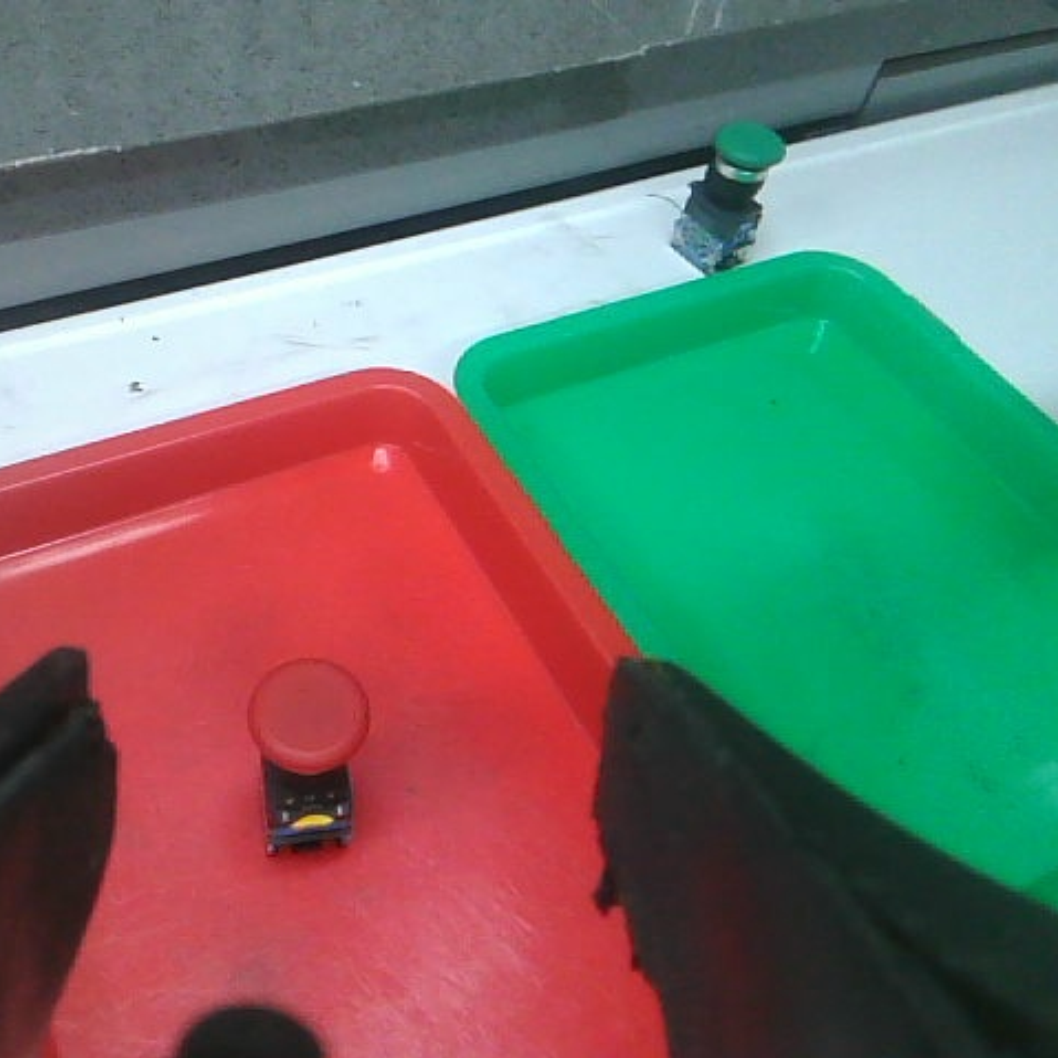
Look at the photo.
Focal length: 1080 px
1. Of the statements the red button seen at (308, 716) is nearer or the green button seen at (749, 144) is nearer, regarding closeness to the lens, which one holds?
The red button is nearer
2. Sorting the green button seen at (749, 144) and the red button seen at (308, 716) by pixel row counted from the top, smallest first, which ends up first in the list: the red button seen at (308, 716) or the green button seen at (749, 144)?
The green button
3. Starting from the middle of the photo, should the arm slide right or left to avoid the red button seen at (308, 716)?
Right
4. In the camera image, which way does the gripper travel when it goes straight from the red button seen at (308, 716) over to the green button seen at (749, 144): right or left?
Right
5. Would it be a mistake to say the green button seen at (749, 144) is farther from the camera than the red button seen at (308, 716)?
No
6. If we cropped this photo down to only its left half, would the green button seen at (749, 144) still be in it?
No
